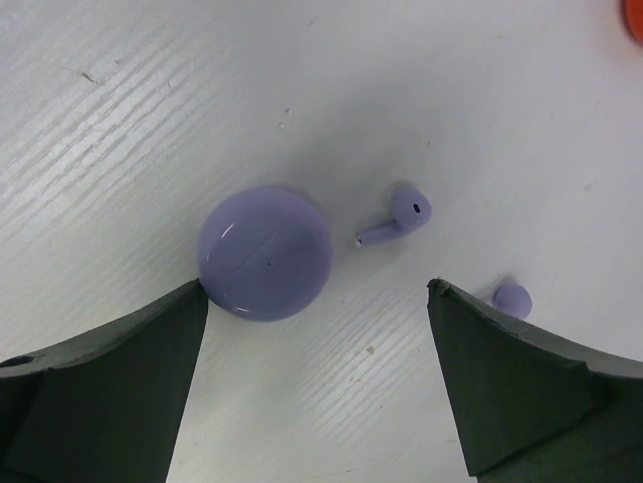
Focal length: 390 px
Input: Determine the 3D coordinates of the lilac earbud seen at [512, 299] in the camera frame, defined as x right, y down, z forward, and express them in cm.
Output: (8.6, 2.5, 17.4)
